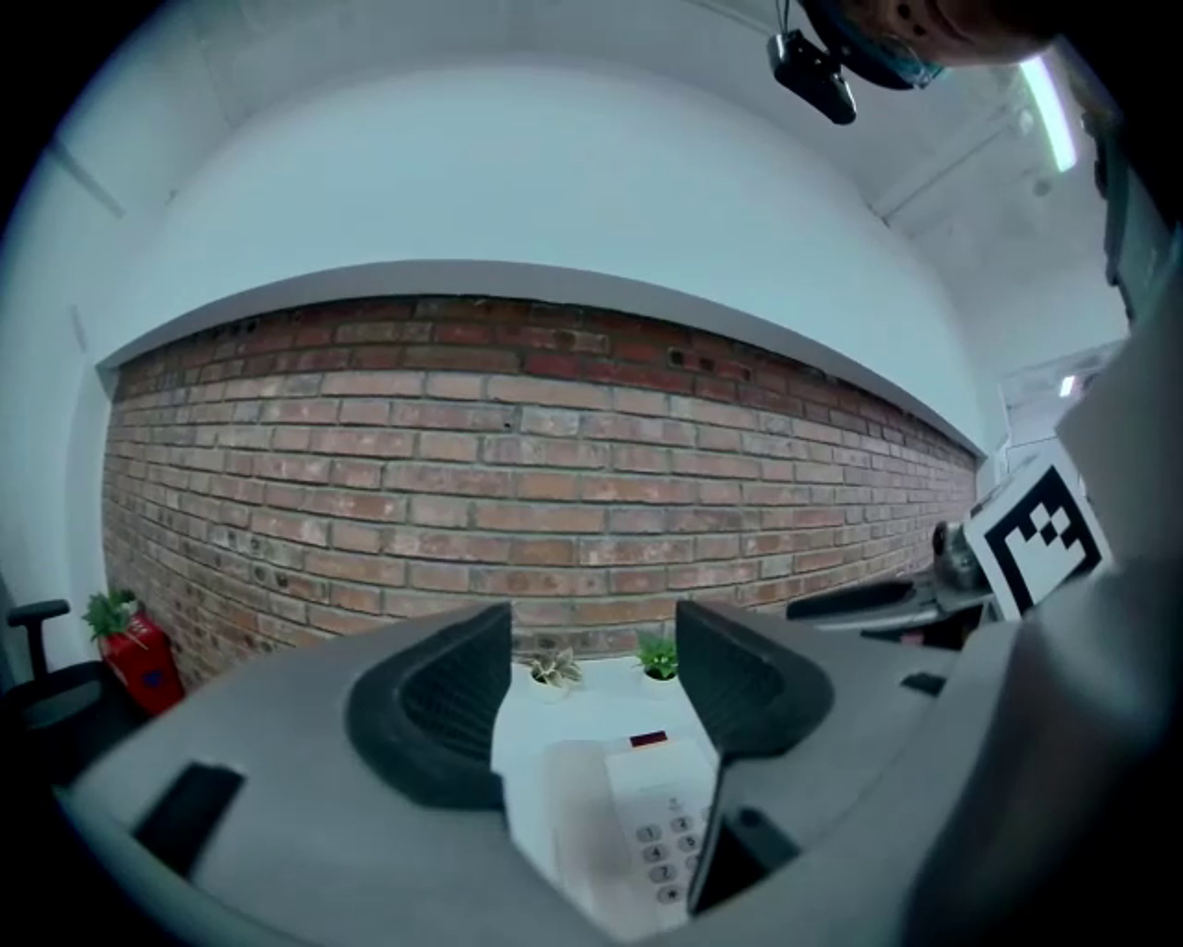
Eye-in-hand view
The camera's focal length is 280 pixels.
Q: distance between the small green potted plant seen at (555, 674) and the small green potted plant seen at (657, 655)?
About 15.1 centimetres apart.

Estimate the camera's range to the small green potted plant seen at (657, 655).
The camera is 36.7 centimetres from the small green potted plant seen at (657, 655).

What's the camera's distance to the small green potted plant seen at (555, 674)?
Looks like 33.6 centimetres.

